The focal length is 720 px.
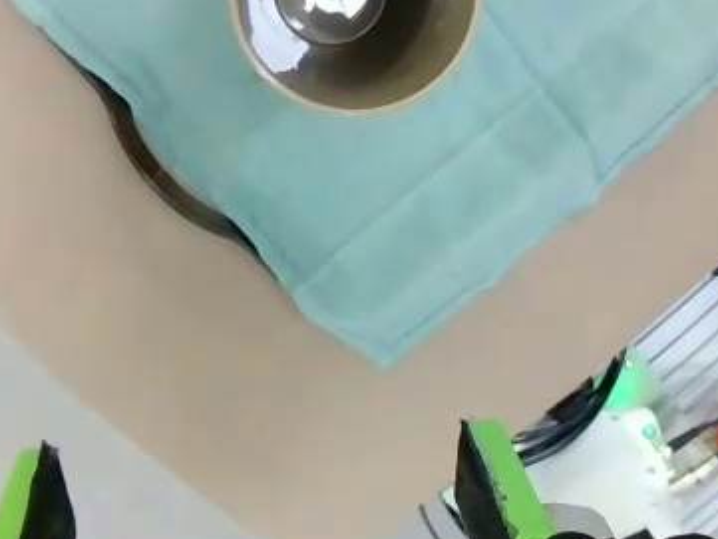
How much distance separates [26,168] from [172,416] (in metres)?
0.191

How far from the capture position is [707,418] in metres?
0.718

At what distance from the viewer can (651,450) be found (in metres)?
0.635

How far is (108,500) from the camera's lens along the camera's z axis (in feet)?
4.924

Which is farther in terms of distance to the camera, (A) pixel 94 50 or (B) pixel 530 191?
(B) pixel 530 191

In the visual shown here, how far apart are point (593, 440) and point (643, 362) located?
0.311ft

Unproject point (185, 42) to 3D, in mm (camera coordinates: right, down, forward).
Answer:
(-95, -126, 379)

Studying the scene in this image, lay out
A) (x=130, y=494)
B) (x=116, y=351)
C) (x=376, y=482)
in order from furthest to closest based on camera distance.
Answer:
(x=130, y=494) > (x=376, y=482) > (x=116, y=351)

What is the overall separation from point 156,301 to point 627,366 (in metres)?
0.454

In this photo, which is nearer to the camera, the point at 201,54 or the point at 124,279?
the point at 201,54

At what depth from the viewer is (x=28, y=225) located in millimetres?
411

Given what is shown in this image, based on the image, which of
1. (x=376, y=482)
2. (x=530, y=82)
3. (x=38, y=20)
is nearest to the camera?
(x=38, y=20)

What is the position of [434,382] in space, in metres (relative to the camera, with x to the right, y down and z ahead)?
(0.052, 0.077, 0.487)

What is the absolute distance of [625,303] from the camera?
48.3 centimetres

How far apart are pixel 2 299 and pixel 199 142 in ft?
0.555

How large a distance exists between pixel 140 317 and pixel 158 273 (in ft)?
0.109

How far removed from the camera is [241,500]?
507mm

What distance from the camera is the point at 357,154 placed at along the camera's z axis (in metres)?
0.417

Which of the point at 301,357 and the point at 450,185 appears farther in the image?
the point at 301,357

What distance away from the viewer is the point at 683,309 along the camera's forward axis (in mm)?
656

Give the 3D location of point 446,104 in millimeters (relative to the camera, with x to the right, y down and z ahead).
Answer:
(52, -96, 411)

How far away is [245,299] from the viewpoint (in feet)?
1.464

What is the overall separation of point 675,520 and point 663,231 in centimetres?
26.7
